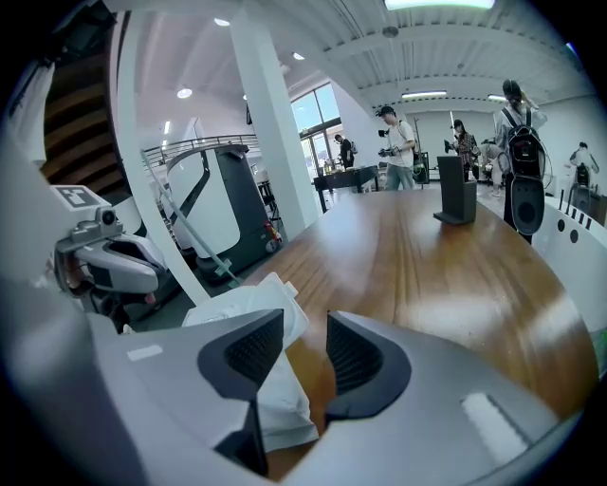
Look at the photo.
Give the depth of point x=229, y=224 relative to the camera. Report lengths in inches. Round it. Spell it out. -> Forty-one inches
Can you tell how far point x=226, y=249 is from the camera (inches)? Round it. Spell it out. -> Forty-one inches
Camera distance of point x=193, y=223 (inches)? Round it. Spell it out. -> Thirty-four inches
